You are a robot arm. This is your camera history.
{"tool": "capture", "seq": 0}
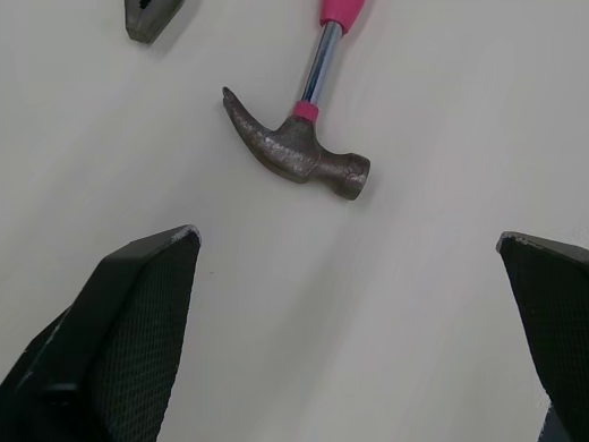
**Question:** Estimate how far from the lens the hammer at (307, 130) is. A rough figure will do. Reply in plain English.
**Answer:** The depth is 8 inches.

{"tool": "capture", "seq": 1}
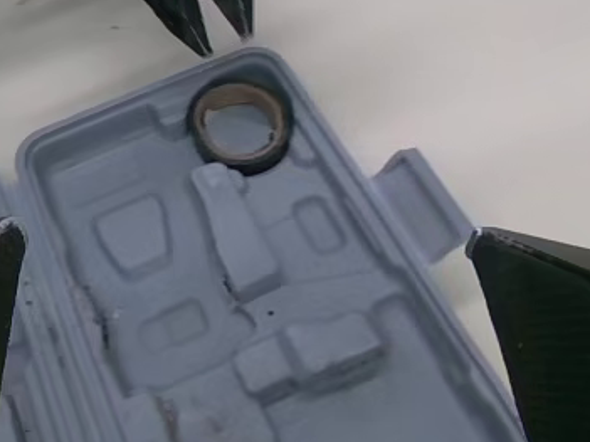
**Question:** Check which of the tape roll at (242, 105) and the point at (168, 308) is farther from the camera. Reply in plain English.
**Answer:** Probably the tape roll at (242, 105).

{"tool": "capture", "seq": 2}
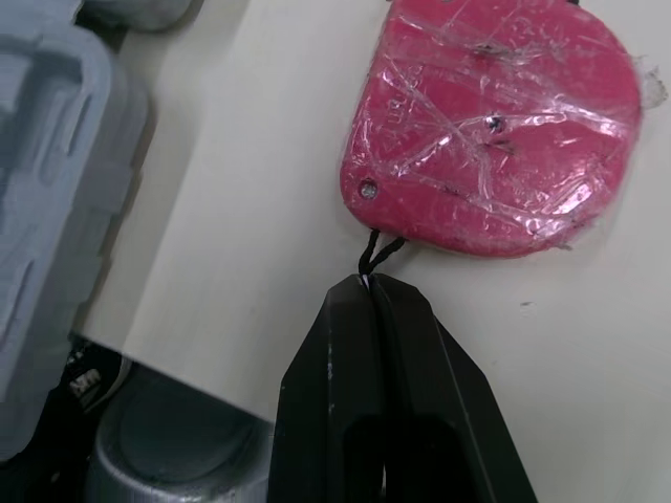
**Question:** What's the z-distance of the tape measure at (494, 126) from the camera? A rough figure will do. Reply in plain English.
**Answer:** The camera is 3 inches from the tape measure at (494, 126).

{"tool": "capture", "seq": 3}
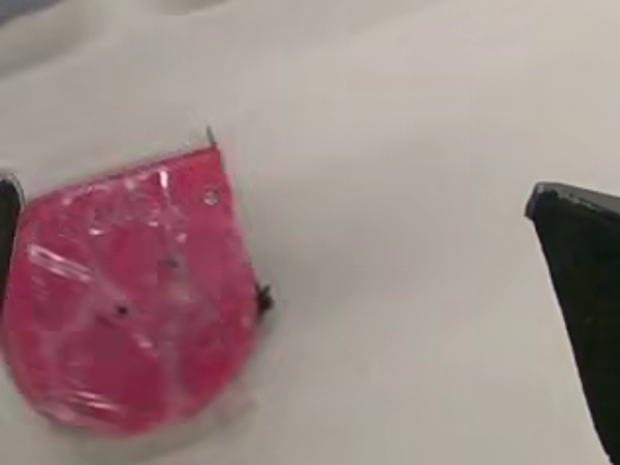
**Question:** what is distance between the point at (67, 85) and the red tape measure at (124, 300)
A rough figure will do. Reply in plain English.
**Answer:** I get 2 inches.

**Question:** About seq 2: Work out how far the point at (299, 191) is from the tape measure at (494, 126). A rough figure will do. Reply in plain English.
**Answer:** Around 2 inches, point to point.

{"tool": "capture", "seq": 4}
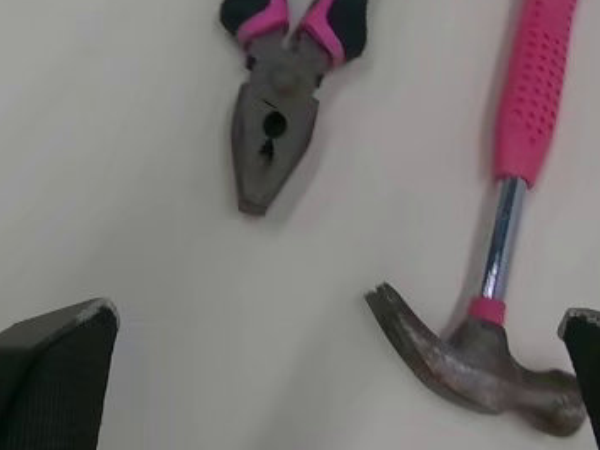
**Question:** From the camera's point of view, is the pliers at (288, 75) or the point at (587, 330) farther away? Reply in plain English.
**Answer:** The pliers at (288, 75) are deeper.

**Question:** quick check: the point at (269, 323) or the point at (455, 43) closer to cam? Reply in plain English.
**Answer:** the point at (269, 323)

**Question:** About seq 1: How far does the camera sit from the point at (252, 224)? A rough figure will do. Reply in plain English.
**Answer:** 10 inches.

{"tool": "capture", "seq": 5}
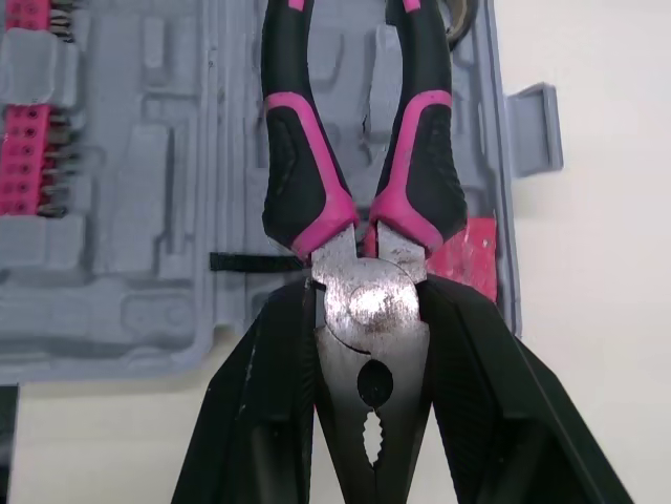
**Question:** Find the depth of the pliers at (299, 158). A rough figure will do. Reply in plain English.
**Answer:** 4 inches from the camera.

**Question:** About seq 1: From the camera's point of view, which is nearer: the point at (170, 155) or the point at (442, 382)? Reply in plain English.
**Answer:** That's the point at (442, 382).

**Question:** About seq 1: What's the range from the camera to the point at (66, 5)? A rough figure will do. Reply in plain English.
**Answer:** It's 12 inches away.

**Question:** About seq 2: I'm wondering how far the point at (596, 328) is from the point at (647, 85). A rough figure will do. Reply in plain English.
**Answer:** I get 2 inches.

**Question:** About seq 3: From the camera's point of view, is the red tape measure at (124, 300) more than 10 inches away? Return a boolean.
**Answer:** False

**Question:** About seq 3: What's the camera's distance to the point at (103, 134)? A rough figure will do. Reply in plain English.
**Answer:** 7 inches, roughly.

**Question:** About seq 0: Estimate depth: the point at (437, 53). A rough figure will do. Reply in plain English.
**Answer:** 9 inches.

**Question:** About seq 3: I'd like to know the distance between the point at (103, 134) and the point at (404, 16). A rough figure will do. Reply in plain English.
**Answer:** About 3 inches, straight-line.

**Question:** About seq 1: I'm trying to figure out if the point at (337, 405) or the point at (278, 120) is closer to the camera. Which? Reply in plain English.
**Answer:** Should be the point at (337, 405).

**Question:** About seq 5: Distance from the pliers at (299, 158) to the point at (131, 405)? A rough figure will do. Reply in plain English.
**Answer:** Looks like 5 inches.

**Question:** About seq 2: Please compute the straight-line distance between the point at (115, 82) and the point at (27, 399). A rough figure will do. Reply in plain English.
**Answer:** Looks like 3 inches.

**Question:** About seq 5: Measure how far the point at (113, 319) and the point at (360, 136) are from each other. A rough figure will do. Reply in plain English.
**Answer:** Just about 5 inches.

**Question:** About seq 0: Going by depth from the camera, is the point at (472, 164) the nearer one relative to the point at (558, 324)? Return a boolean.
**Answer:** False

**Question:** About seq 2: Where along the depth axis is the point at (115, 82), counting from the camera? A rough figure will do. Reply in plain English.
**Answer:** Roughly 4 inches from the viewpoint.

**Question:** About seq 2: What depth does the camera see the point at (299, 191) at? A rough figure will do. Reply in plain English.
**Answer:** It's 4 inches away.

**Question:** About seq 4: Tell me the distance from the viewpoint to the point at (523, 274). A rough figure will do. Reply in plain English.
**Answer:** Close to 9 inches.

